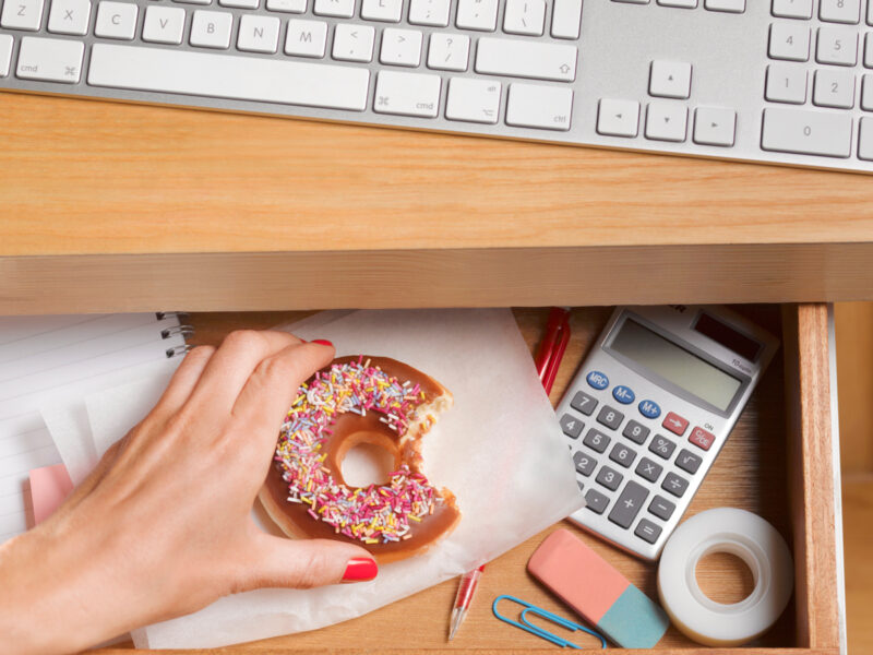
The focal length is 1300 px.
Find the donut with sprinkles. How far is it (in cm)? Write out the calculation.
Pixel: (345, 427)
Edges: (360, 355), (360, 545)
Size in the image = 545 - 355 = 190 px
True size: about 8.4 cm
Distance = focal length * true size / size in the image = 1300 * 8.4 / 190 = 57.5 cm
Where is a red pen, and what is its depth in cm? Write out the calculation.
Pixel: (547, 376)
Edges: (449, 638), (566, 310)
Size in the image = sqrt((566 - 449)^2 + (638 - 310)^2) = 348 px
True size: about 15.8 cm
Distance = focal length * true size / size in the image = 1300 * 15.8 / 348 = 59.0 cm
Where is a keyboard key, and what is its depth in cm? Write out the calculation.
Pixel: (228, 76)
Edges: (91, 63), (368, 87)
Size in the image = sqrt((368 - 91)^2 + (87 - 63)^2) = 278 px
True size: about 10.1 cm
Distance = focal length * true size / size in the image = 1300 * 10.1 / 278 = 47.2 cm
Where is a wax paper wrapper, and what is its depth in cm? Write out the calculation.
Pixel: (457, 457)
Edges: (139, 645), (540, 383)
Size in the image = sqrt((540 - 139)^2 + (645 - 383)^2) = 479 px
True size: about 21.5 cm
Distance = focal length * true size / size in the image = 1300 * 21.5 / 479 = 58.4 cm
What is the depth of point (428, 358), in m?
0.594
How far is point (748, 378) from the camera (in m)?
0.574
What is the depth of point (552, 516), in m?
0.570
